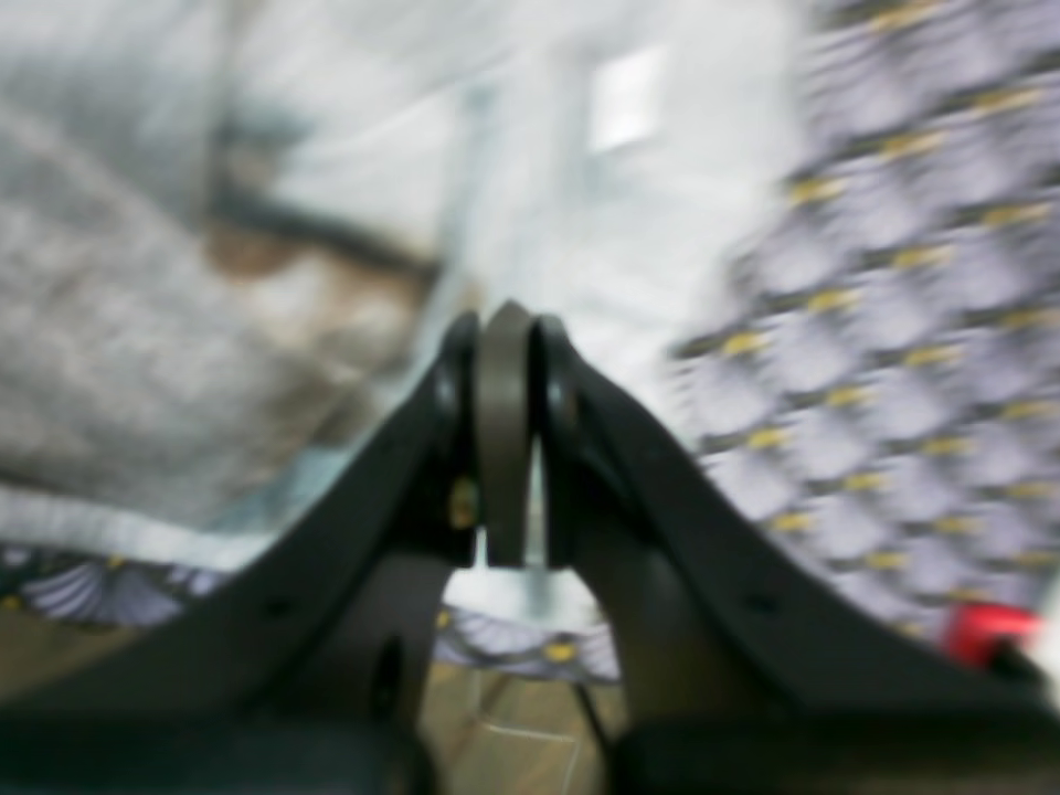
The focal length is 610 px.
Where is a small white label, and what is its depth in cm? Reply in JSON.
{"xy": [626, 101], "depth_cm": 13.0}
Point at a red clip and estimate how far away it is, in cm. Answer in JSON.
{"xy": [989, 625], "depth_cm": 20.3}
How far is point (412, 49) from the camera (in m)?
0.119
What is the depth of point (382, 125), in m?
0.122
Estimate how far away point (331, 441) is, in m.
0.139
